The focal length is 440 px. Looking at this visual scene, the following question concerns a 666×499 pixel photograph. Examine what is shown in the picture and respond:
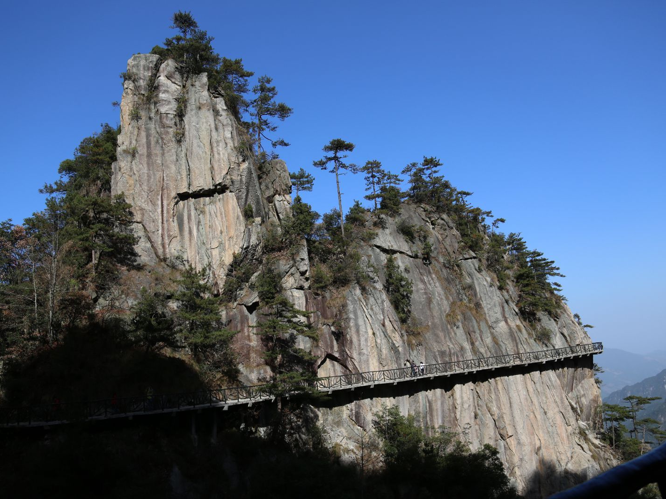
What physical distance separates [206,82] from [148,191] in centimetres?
1092

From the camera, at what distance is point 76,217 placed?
2811 centimetres

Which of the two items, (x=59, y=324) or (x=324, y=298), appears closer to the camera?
(x=59, y=324)

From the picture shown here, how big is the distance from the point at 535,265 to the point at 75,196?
2085 inches

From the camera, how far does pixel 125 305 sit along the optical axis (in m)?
27.5

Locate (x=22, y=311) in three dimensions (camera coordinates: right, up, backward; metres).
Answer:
(-17.63, -3.51, -24.58)

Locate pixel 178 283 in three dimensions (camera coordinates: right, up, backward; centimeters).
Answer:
(-994, -217, -2791)

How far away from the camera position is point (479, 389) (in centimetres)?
3728

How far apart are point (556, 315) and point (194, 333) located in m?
41.2

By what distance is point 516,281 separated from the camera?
5107 cm

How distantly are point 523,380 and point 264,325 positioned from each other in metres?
26.2

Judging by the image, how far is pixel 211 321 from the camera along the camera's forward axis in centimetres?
2619

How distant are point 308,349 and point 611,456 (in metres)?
34.5

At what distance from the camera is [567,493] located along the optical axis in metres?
1.82

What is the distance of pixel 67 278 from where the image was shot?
1040 inches

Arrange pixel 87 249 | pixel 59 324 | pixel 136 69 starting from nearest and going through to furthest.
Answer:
pixel 59 324
pixel 87 249
pixel 136 69

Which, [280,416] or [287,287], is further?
[287,287]

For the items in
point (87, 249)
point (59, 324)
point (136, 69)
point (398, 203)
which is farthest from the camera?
point (398, 203)

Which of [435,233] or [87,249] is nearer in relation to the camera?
[87,249]

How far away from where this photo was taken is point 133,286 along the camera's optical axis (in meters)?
28.7

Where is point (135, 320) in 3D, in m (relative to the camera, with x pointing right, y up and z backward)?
(-11.49, -4.13, -25.21)

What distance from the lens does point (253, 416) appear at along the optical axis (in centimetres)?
2567

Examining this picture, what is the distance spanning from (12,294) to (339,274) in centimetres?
2112
